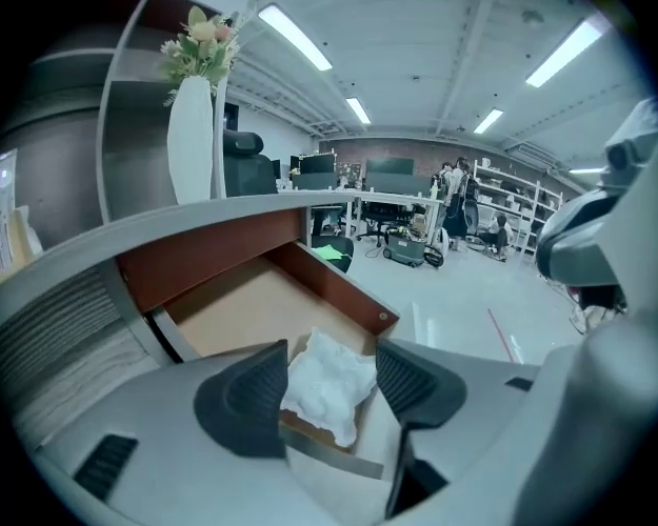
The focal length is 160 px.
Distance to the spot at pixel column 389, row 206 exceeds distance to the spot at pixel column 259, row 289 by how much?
2.08 m
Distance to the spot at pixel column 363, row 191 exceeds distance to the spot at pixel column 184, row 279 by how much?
2.01 m
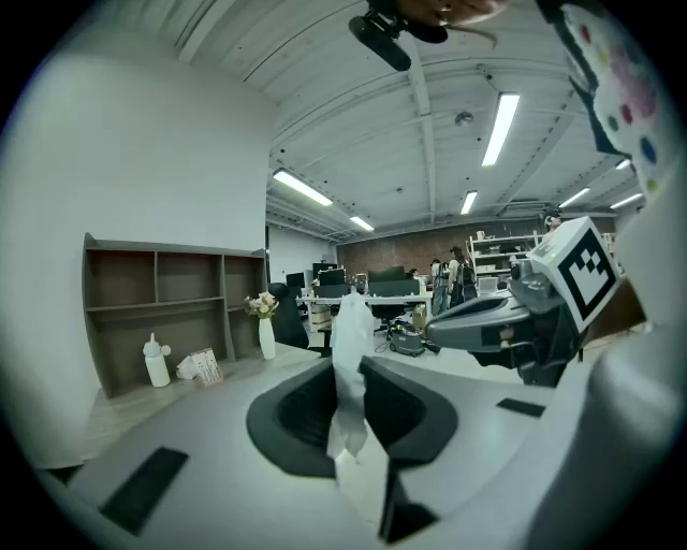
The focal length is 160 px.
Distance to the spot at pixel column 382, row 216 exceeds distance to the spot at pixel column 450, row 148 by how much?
2.86 m
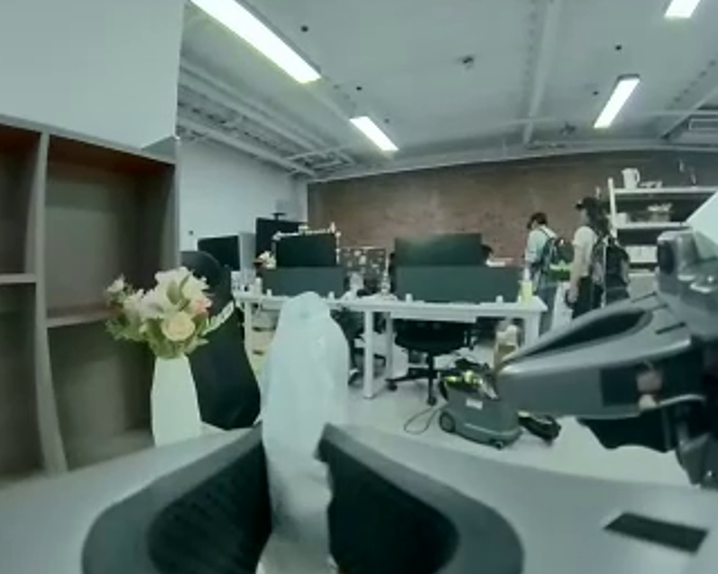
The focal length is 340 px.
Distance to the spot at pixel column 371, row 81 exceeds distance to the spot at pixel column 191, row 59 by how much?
0.92 m
